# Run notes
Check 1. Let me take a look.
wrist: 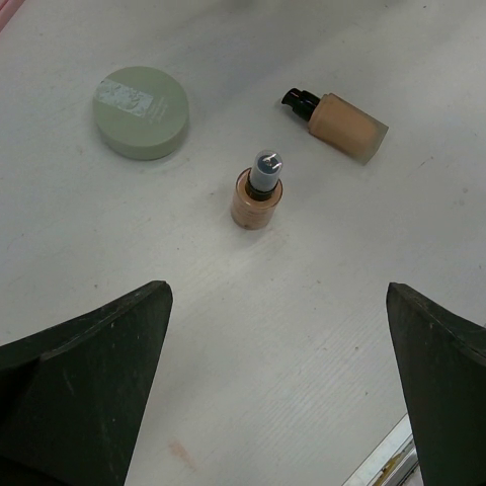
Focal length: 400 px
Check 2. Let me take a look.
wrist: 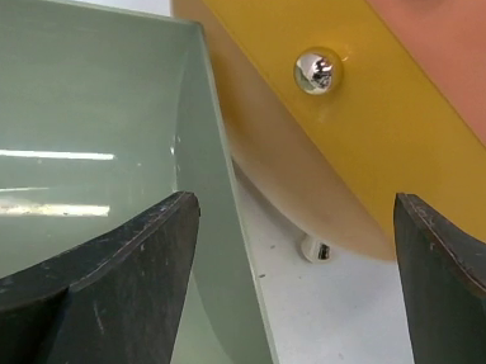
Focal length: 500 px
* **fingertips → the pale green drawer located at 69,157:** 19.5 cm
